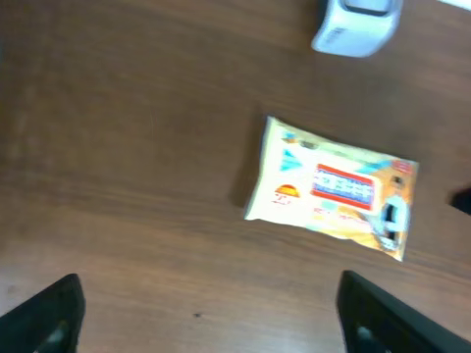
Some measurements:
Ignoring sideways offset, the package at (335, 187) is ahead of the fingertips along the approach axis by 11 inches.
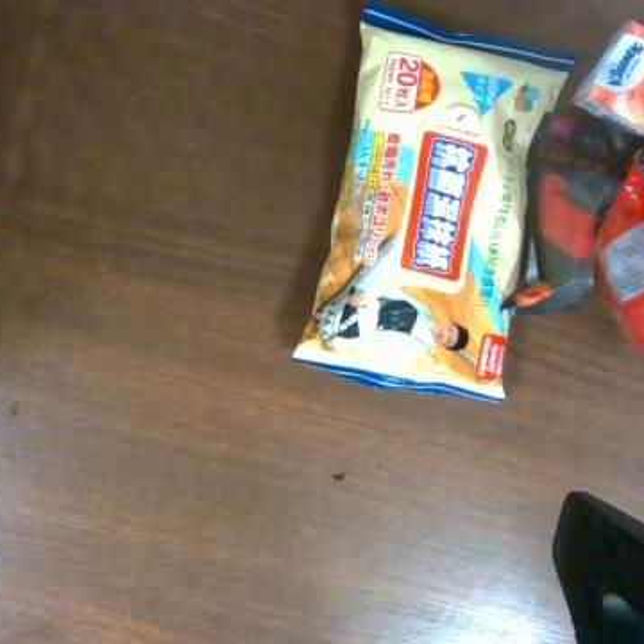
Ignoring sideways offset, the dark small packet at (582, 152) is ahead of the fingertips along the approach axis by 12 inches.
